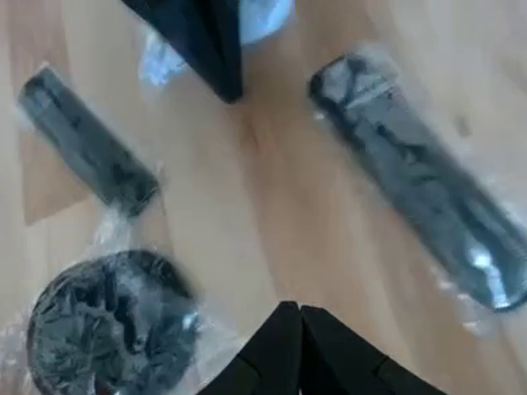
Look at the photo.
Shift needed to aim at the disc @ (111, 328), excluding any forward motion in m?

left: 0.080, then down: 0.053

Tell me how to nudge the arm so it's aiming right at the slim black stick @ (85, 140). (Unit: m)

left: 0.108, then up: 0.024

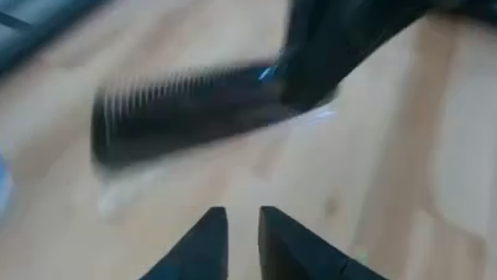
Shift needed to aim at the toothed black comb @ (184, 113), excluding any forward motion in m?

left: 0.021, then up: 0.017

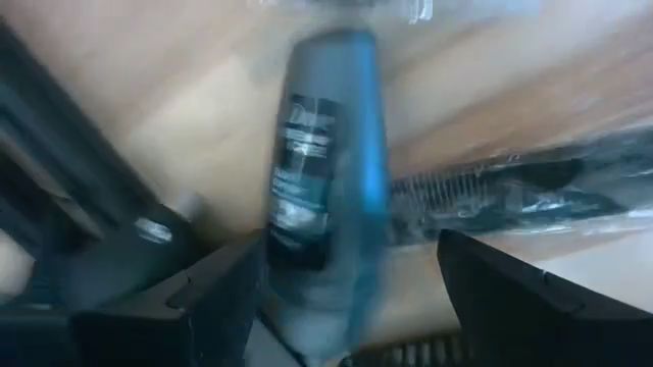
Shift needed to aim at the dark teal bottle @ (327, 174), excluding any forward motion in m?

left: 0.011, then up: 0.025

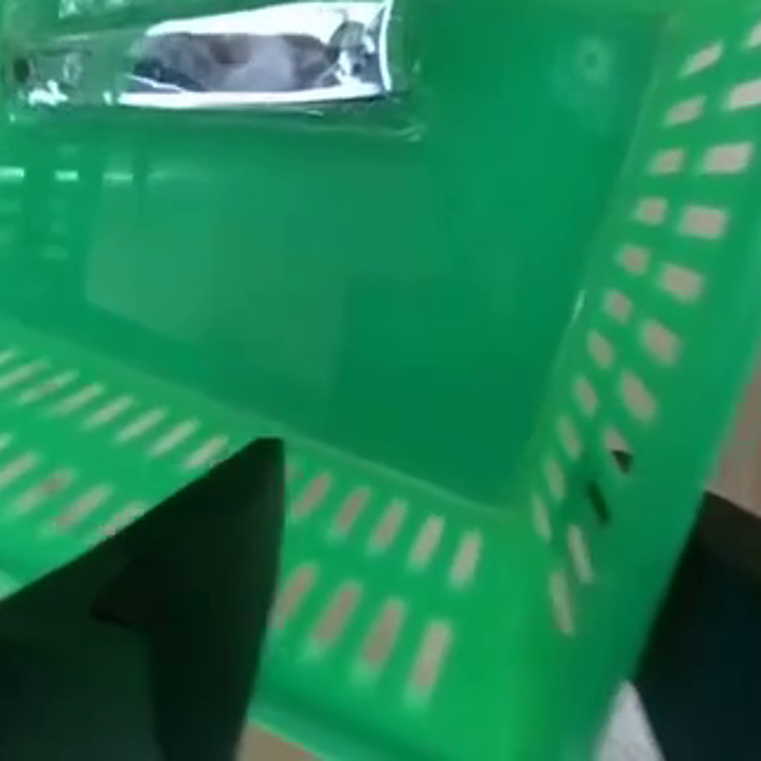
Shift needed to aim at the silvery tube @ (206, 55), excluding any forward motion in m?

left: 0.039, then up: 0.056

